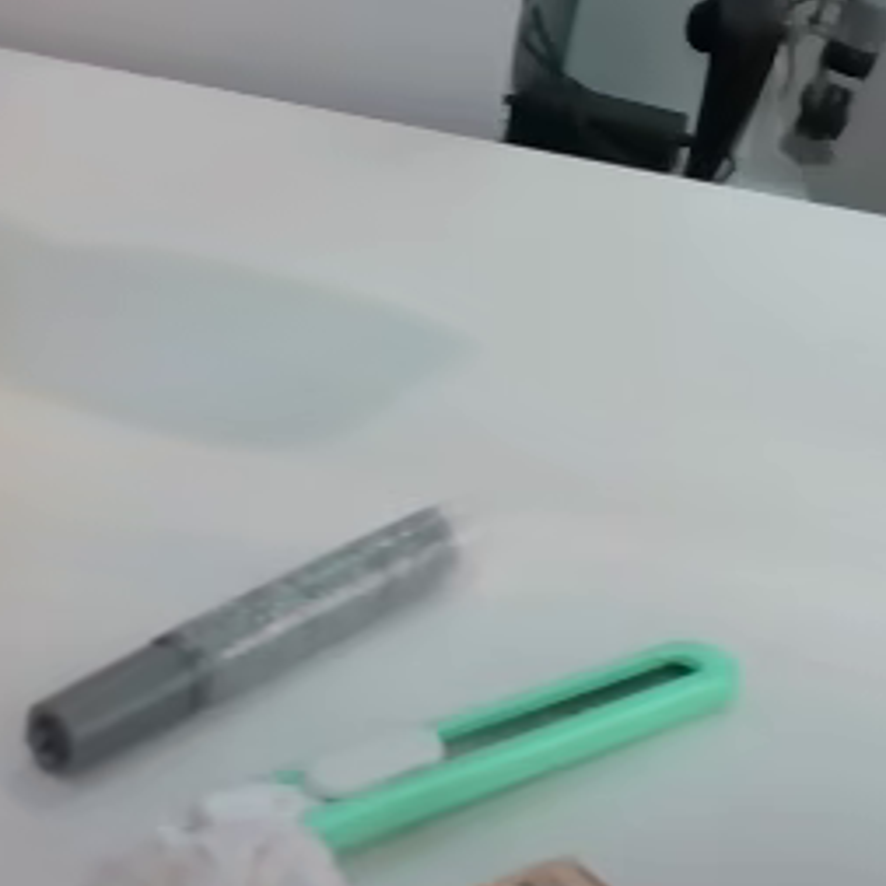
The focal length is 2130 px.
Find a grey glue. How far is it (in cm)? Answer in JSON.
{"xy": [246, 642], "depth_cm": 37.2}
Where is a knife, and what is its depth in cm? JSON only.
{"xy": [523, 747], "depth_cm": 35.8}
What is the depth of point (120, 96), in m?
0.698
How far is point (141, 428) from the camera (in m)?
0.468
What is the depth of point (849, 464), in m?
0.515
